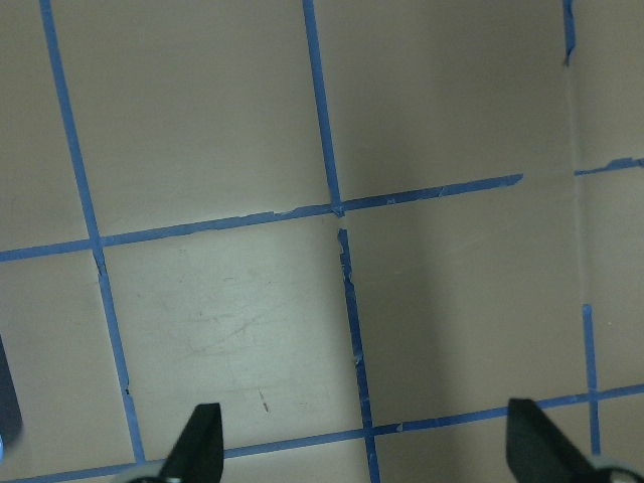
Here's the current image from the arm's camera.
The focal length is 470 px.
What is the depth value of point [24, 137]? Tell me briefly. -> 17 inches.
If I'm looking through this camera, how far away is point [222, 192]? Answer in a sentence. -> I'd estimate 18 inches.
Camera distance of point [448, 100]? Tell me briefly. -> 18 inches or so.
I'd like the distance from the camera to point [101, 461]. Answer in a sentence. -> I'd estimate 19 inches.
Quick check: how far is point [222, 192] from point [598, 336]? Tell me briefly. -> Roughly 16 inches.
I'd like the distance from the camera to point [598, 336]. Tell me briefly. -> Maybe 19 inches.
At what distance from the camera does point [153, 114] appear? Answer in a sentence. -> It's about 17 inches away.
